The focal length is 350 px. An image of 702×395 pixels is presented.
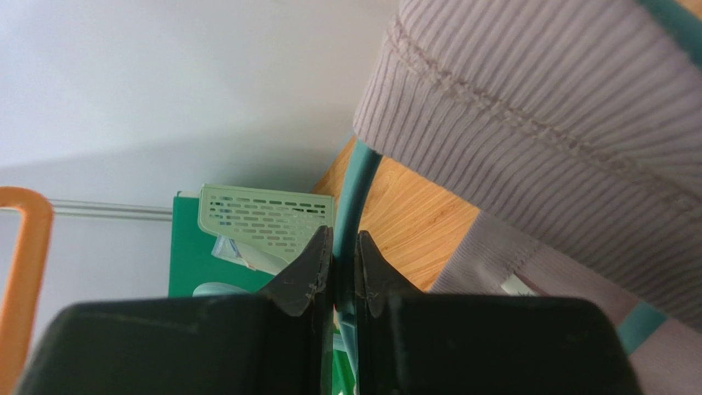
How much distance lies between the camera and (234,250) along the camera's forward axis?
699mm

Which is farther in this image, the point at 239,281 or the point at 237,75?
the point at 239,281

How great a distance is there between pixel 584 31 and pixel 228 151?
756 mm

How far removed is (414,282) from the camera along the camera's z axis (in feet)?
1.645

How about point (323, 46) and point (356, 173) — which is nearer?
point (356, 173)

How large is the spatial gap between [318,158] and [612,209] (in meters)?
0.747

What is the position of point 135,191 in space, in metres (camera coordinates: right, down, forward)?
(-0.523, -0.011, 0.869)

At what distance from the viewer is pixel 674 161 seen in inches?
2.91

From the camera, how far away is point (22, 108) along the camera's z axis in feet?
1.929

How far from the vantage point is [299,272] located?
0.098 m

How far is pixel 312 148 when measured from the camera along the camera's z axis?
30.54 inches

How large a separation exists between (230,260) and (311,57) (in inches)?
17.17

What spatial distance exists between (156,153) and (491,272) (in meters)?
0.754

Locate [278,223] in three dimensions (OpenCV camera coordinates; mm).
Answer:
(-141, 55, 732)

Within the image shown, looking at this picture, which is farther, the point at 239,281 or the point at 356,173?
the point at 239,281

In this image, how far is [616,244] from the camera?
90mm

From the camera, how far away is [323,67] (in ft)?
1.887

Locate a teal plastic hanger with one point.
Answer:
[358,189]
